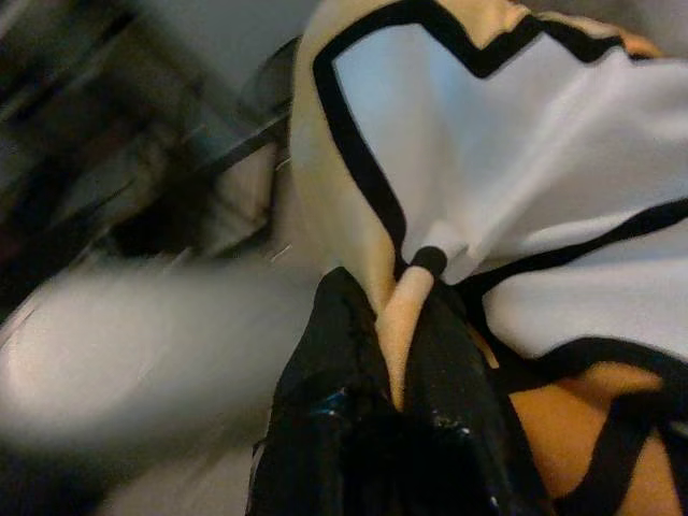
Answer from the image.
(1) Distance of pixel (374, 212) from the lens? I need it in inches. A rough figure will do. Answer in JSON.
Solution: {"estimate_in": 3}
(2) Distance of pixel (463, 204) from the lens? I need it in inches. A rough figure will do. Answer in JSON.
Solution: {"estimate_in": 4}
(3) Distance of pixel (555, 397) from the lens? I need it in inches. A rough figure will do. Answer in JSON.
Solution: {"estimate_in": 3}
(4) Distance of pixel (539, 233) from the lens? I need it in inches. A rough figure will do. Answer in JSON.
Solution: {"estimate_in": 4}
